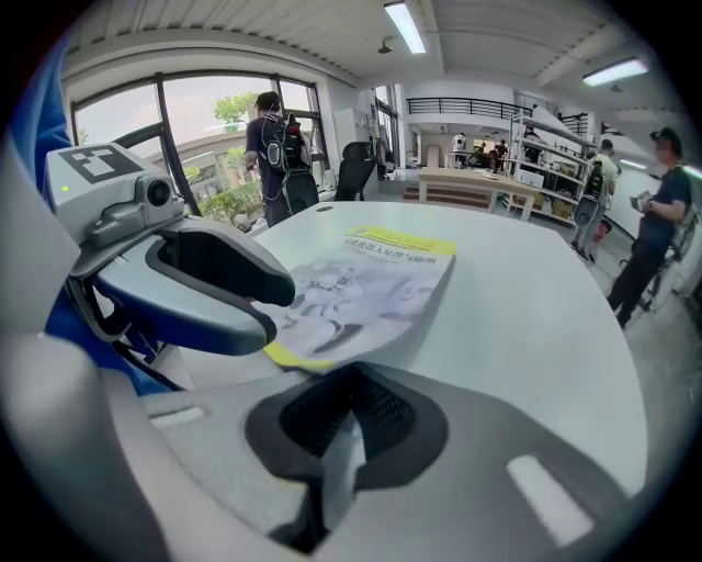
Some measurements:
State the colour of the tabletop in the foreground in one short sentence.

The tabletop is white.

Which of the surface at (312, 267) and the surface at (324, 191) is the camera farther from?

The surface at (324, 191), by depth.

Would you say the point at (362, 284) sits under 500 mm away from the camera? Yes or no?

Yes.

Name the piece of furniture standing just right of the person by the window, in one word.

Chair

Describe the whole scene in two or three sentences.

A gripper with dark padded jaws is at the bottom of the view, and another grey and blue gripper with a camera on it reaches in from the left over a white table with a book on it. Behind the table is a bright indoor workspace with large windows, shelves and a long wooden-topped table. Several people are standing around the room, some wearing backpacks.

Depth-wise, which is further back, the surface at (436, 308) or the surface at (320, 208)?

Looks like the surface at (320, 208).

